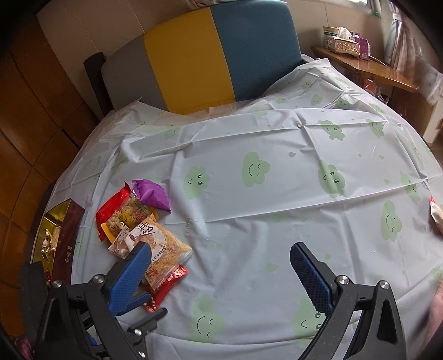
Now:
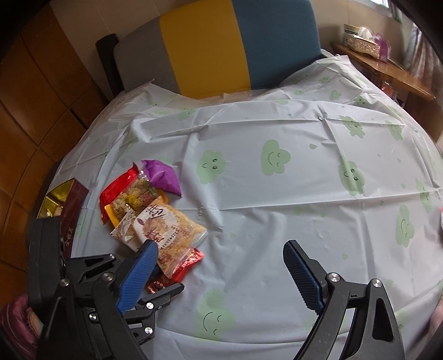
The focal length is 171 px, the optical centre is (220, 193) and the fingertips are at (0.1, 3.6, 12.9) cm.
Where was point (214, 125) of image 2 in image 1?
[198, 142]
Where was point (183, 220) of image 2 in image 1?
[170, 239]
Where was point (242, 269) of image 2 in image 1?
[229, 275]
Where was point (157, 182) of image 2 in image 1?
[147, 200]
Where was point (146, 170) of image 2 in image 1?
[137, 189]
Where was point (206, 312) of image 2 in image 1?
[199, 316]
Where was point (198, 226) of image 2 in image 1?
[183, 245]
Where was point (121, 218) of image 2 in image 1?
[116, 235]
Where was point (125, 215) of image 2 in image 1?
[120, 232]
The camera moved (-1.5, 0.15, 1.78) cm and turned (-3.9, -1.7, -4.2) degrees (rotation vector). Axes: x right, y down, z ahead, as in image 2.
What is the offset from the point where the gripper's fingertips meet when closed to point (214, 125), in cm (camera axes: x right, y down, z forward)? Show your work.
Same point in image 1: (198, 142)
Lens distortion: small
Corrected for the turn = (198, 142) rotated by (3.9, 1.7, 4.2) degrees = (207, 128)
Disparity in x = 207 - 214 = -7 px, too small to triangulate
Depth ≈ 29.6 cm
Right of the camera ≈ -0.9 cm
Down from the camera ≈ -12.5 cm
Offset = (right, down, depth) - fingertips = (-0.9, -12.5, 29.6) - (0.1, 3.6, 12.9) = (-1.0, -16.1, 16.7) cm
Between the fingers? no
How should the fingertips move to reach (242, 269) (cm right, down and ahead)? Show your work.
Same point in image 1: (229, 275)
Lens distortion: too large to triangulate
Depth ≈ 17.4 cm
Right of the camera ≈ 2.5 cm
Down from the camera ≈ 8.4 cm
Offset = (right, down, depth) - fingertips = (2.5, 8.4, 17.4) - (0.1, 3.6, 12.9) = (2.4, 4.8, 4.5) cm
Between the fingers? no
